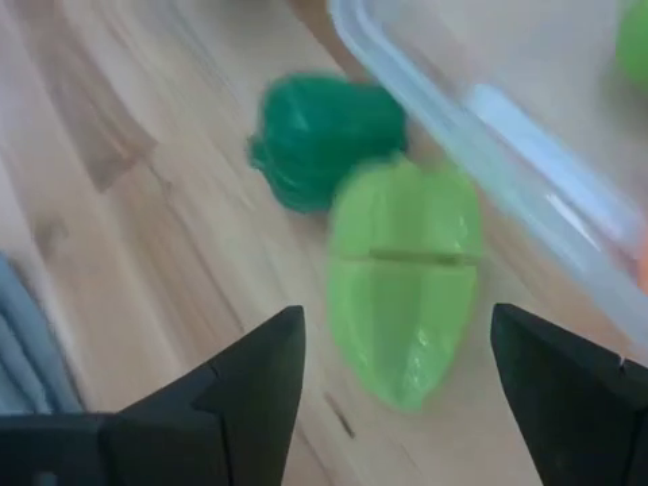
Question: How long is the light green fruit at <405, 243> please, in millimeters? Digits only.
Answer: 75

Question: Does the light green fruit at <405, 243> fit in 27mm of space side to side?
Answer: Nope

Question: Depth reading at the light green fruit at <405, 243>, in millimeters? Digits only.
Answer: 135

